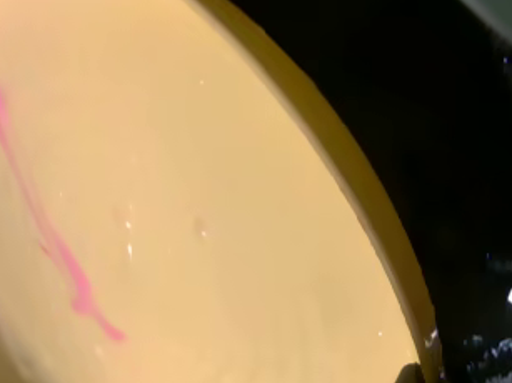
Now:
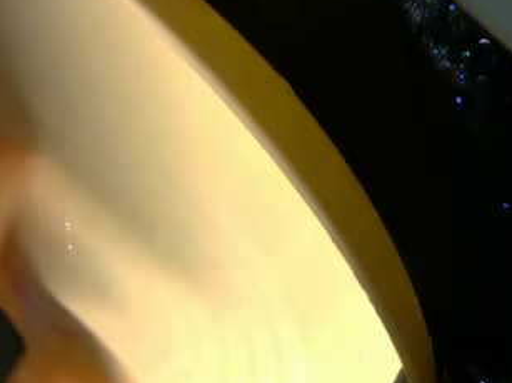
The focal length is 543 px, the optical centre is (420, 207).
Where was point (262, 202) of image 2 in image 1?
[304, 167]
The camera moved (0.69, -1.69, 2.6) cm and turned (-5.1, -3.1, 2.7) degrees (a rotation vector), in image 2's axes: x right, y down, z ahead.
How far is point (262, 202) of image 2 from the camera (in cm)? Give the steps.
Match in image 1: (304, 167)
Lens distortion: small
With the camera's turn undone = (304, 167) rotated by (5.1, 3.1, -2.7) degrees = (331, 123)
Parallax in y = 123 - 202 = -79 px
Pixels from centre = 123 - 207 = -84 px
Depth = (focal length * move down - pixels from centre * move ahead) / parallax = (543 * (-1.69) - (-84) * 2.6) / (-79) = (-917.67 - (-218.4)) / (-79) = -699.27 / (-79) = 8.9 cm
